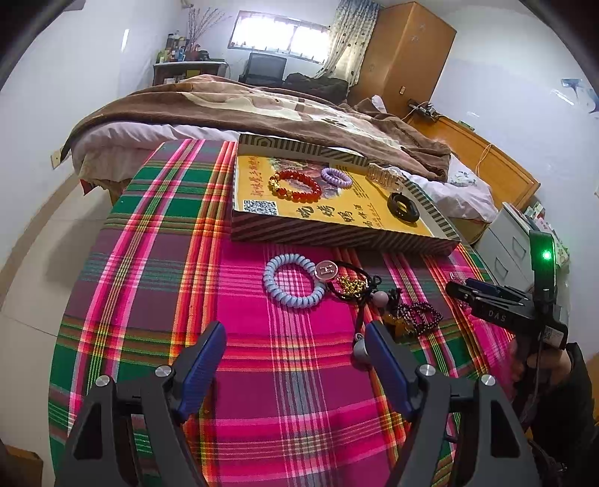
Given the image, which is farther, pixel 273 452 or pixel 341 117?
pixel 341 117

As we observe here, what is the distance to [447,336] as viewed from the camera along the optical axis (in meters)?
0.199

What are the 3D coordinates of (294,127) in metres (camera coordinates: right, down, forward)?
(-0.008, -0.470, 0.708)

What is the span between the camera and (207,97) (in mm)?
668

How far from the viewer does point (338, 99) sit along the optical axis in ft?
6.767

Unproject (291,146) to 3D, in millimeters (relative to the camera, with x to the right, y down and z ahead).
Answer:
(-9, -202, 368)

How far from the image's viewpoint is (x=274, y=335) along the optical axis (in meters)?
0.160

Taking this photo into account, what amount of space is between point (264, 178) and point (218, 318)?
0.705 ft

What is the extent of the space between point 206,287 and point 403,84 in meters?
2.450

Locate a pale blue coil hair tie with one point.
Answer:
(294, 279)

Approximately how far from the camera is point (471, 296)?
0.665 ft

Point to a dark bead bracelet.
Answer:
(417, 316)

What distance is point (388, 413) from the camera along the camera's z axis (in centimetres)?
13.4

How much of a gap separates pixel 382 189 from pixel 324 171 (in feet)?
0.405

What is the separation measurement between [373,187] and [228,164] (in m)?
0.254

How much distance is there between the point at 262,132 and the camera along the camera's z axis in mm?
586

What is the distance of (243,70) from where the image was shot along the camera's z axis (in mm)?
1859

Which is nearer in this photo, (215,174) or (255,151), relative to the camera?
(215,174)

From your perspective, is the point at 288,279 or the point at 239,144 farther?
the point at 239,144
